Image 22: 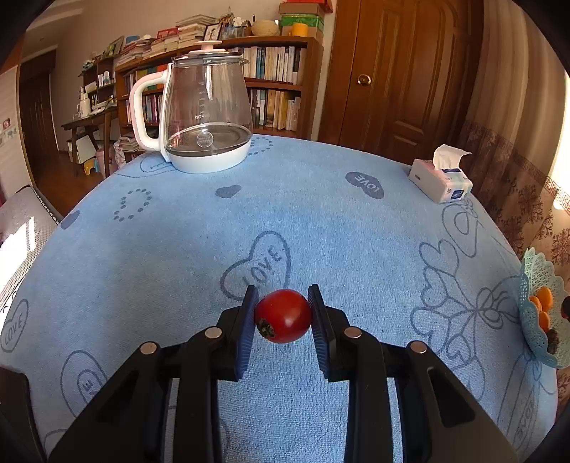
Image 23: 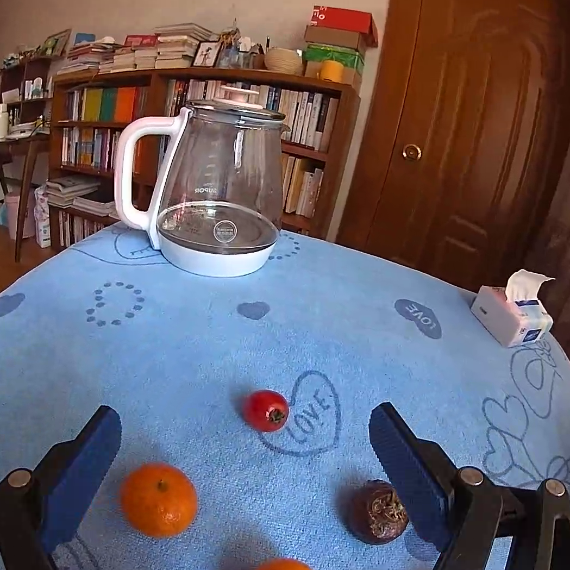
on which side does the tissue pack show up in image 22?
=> right
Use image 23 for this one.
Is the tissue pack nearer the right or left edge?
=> right
